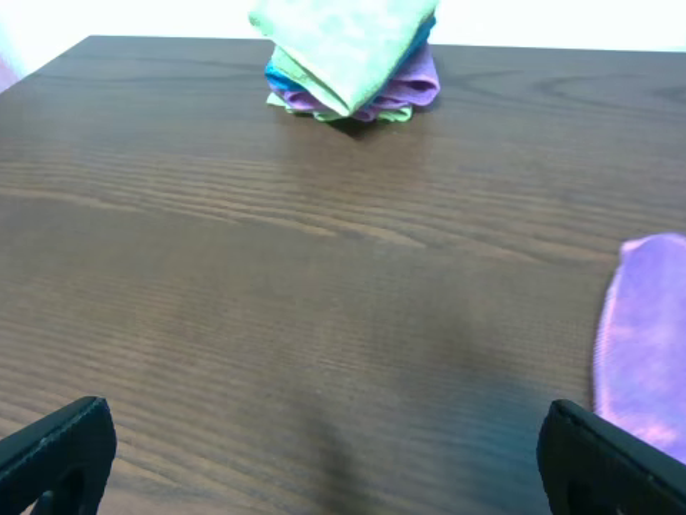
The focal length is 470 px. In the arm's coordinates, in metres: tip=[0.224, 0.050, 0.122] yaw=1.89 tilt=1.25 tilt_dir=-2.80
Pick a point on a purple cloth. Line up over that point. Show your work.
Purple cloth: at (685, 349)
Spot straight below the gripper: below the picture
Error right in the picture ~ 0.190 m
Error up in the picture ~ 0.099 m
Picture right, in the arm's axes = (cos(yaw), sin(yaw)) = (cos(1.89), sin(1.89)) = (-0.314, 0.949)
Picture up, in the arm's axes = (-sin(yaw), cos(yaw)) = (-0.949, -0.314)
Move = error right * picture right + error up * picture up = 0.190 * (-0.314, 0.949) + 0.099 * (-0.949, -0.314) = (-0.154, 0.149) m
Target = tip + move = (0.224, 0.050) + (-0.154, 0.149) = (0.070, 0.199) m
Distance to move = sqrt((-0.154)**2 + 0.149**2) = 0.214 m
Lined up already (within 0.02 m)? 0.214 >= 0.02, so no
